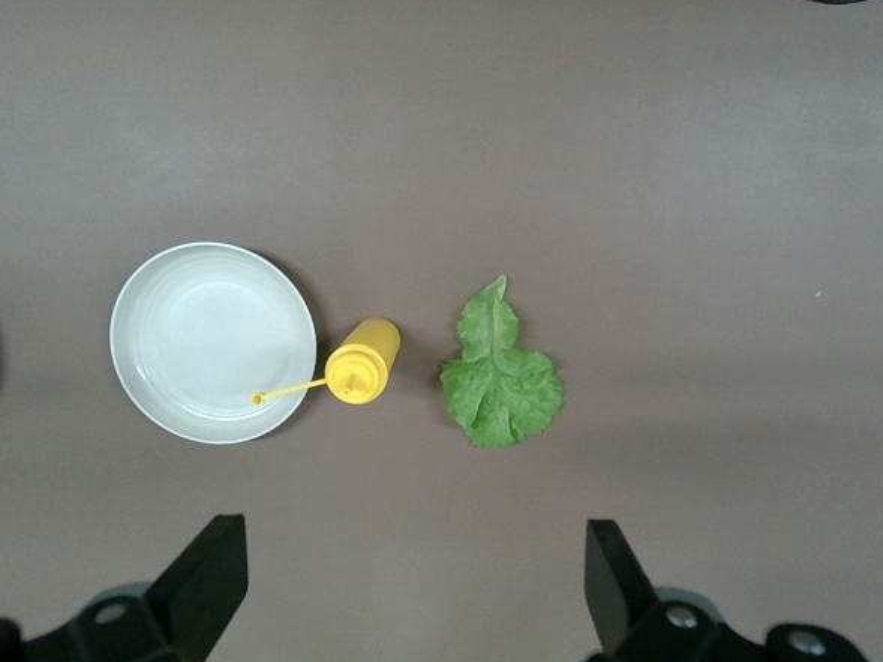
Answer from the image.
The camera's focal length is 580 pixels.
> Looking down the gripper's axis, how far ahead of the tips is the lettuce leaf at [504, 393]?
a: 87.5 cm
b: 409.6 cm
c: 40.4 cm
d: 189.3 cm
c
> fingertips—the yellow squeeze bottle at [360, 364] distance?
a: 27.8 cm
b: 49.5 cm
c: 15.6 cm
a
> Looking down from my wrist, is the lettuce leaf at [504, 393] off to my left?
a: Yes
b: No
b
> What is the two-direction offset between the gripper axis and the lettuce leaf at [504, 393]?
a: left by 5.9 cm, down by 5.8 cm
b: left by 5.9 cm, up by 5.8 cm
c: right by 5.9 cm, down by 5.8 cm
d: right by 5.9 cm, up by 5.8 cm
c
